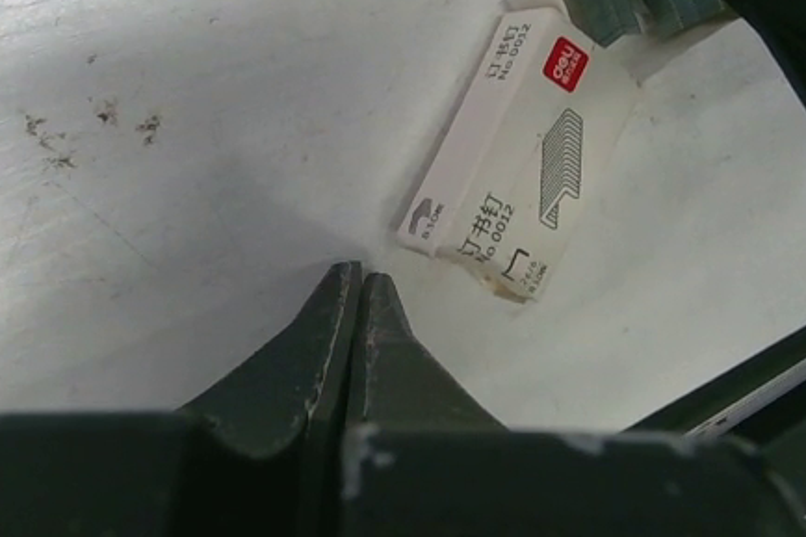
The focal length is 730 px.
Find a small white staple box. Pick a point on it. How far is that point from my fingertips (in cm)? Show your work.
Where the fingertips would meet: at (361, 287), depth: about 14.9 cm
Small white staple box: at (528, 144), depth: about 14.6 cm
Ahead = object depth - fingertip depth = 14.6 - 14.9 = -0.3 cm
Right of the fingertips: about 3.3 cm
Down from the fingertips: about -2.9 cm
Total distance = sqrt(ahead^2 + right^2 + down^2) = sqrt((-0.3)^2 + 3.3^2 + (-2.9)^2) = 4.4 cm
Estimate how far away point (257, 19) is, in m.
0.135
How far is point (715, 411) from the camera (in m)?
0.208
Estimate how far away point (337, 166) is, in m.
0.146
